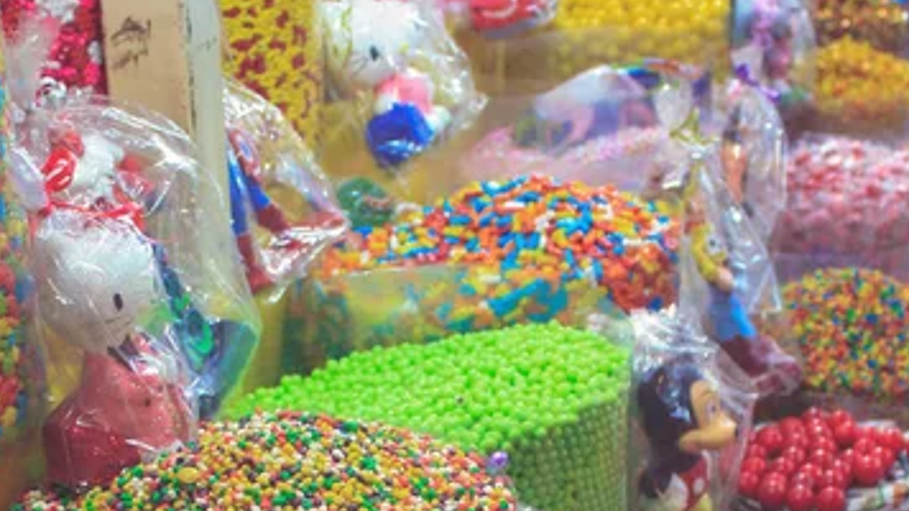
[request] Tell me the distance between the green candy pile near (x=496, y=412) and pixel (x=95, y=412).
[A] 0.19 m
[B] 0.46 m
[C] 0.30 m
[reply] C
[request] How much farther than the green candy pile near (x=496, y=412) is pixel (x=818, y=443) from the camera?
[A] 0.53 m
[B] 0.28 m
[reply] A
[request] Estimate the true distance between pixel (x=818, y=443) and pixel (x=565, y=351).
[A] 0.24 m
[B] 0.17 m
[C] 0.35 m
[D] 0.51 m
[reply] D
[request] I want to know how far pixel (x=565, y=351) is from the camera.
[A] 1.75 m
[B] 3.47 m
[reply] A
[request] Along the viewing direction, how far away is pixel (x=95, y=412)?
[A] 1.49 m
[B] 0.87 m
[C] 0.29 m
[D] 0.51 m
[reply] A
[request] Judge whether pixel (x=649, y=369) lies more than 2.5 m away from the camera.
[A] Yes
[B] No
[reply] B
